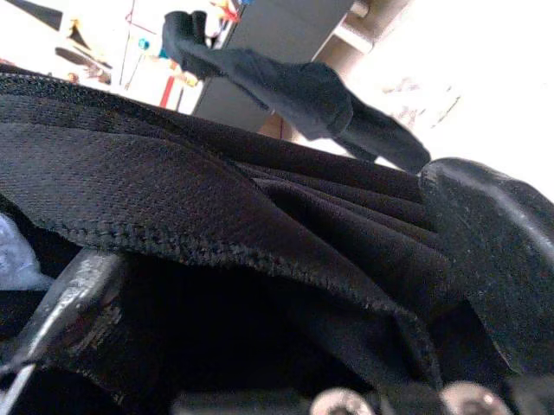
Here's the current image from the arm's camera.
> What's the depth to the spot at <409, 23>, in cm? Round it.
112
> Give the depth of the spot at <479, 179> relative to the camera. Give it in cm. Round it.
7
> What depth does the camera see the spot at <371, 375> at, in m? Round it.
0.07
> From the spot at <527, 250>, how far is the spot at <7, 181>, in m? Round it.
0.09
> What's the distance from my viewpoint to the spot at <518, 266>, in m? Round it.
0.06
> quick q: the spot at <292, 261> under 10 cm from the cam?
yes
